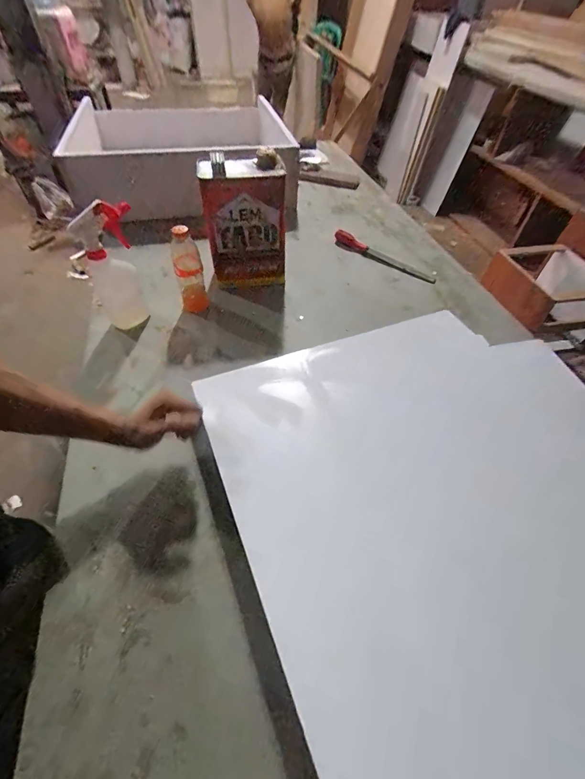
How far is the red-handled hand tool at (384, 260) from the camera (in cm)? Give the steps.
Edge pixels: (334, 233), (432, 284)
True size parallel to the image plane ≈ 29.7 cm
Size in pixels = √((432 - 334)² + (284 - 233)²) = 110 px
Focal length ≈ 350 px
Distance from the camera = focal length · true size / size in pixels = 350 · 29.7 / 110 = 94.5 cm
